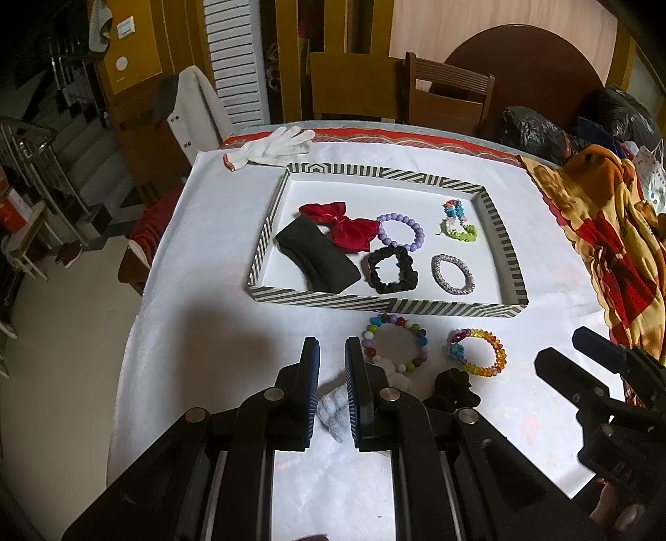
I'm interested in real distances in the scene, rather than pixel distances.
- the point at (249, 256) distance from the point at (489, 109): 43in
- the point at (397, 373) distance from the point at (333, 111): 39in
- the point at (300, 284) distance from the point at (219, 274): 4in
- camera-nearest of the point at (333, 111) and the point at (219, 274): the point at (219, 274)
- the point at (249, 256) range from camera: 12in
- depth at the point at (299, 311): 11in
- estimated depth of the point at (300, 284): 12in
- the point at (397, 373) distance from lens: 9in
